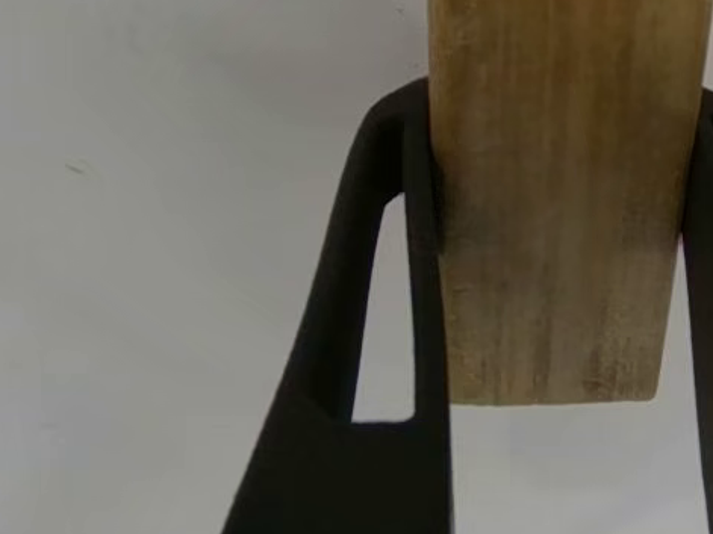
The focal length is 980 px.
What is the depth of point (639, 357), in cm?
12.2
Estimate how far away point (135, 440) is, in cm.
21.3
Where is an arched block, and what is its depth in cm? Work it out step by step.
Position in the image: (566, 145)
Opposite edges: (430, 146), (691, 146)
Span in pixels = 691 - 430 = 261 px
Actual span ≈ 2.9 cm
Distance = focal length · actual span / span in pixels = 980 · 2.9 / 261 = 10.9 cm
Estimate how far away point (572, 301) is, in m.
0.118
